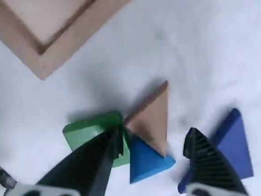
Operator: Camera distance of the plain wood triangle at pixel (x=154, y=118)? In inches, please.
Robot: roughly 4.5 in
Operator: Work out how far the light blue triangle at pixel (x=145, y=160) is from the camera's viewpoint. In inches, please.
Robot: roughly 4.6 in
Operator: Report the point-to-point distance between point (x=146, y=57) and the light blue triangle at pixel (x=145, y=160). In inches, please.
Robot: roughly 2.3 in
Operator: So how far away from us is point (x=184, y=86) in this picture? In inches, please.
Robot: roughly 4.5 in
Operator: From the camera's point of view, how much farther is point (x=187, y=177) than point (x=66, y=16)? In inches, please.
Robot: roughly 1.4 in
Operator: Give me the range from the camera to point (x=199, y=74). In inches, please.
Robot: roughly 4.3 in
Operator: Depth ordering question: point (x=130, y=139) in front of point (x=146, y=57) relative to the camera? (yes/no)
Robot: no
